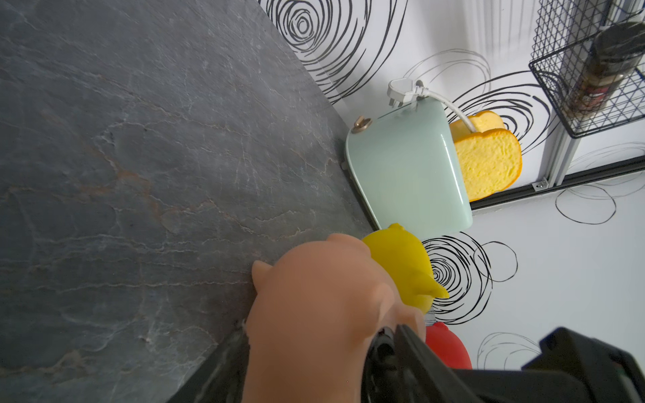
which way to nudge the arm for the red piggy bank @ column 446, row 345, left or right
Right.
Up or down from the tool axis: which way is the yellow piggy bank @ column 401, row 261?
Down.
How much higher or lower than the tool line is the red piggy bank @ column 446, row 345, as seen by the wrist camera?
0.269 m down.
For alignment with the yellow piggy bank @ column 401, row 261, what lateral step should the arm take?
0.096 m to the right.
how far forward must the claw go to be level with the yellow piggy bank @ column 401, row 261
0.147 m.
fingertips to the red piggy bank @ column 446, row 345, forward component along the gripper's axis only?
0.167 m.
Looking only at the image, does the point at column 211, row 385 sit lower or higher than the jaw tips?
Lower.
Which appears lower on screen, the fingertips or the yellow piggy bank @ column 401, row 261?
The fingertips.
